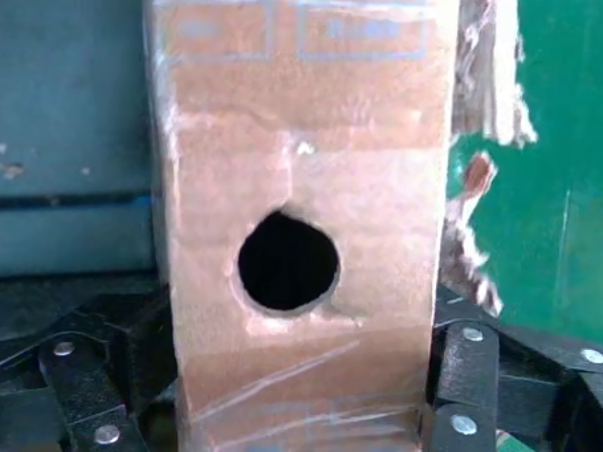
What's the distance to the point at [528, 154] from the camera position?
34.0 centimetres
Estimate how far the point at [520, 123] lies from the point at [549, 62] in the physical scene.
3.4 centimetres
what depth is the point at [520, 123] at
33.1 centimetres
distance from camera to the point at [520, 49]?
31.8 centimetres
Find the distance between the point at [569, 97] and the point at [590, 261].
10.6 centimetres
depth from camera for the point at [590, 261]
37.6 centimetres
